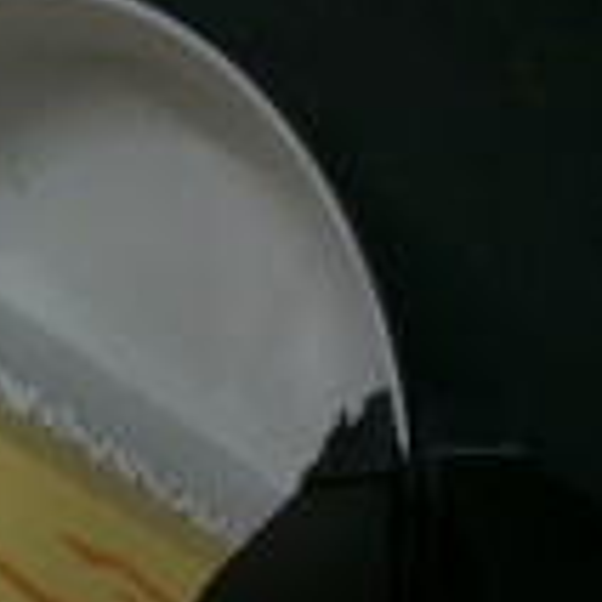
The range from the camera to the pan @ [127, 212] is one hundred fifty-one millimetres.
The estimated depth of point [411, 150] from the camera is one hundred fifty-three millimetres.
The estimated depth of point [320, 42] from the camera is one hundred fifty-five millimetres.
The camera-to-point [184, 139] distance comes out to one hundred forty-eight millimetres.
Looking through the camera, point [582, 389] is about one hundred forty-nine millimetres away.
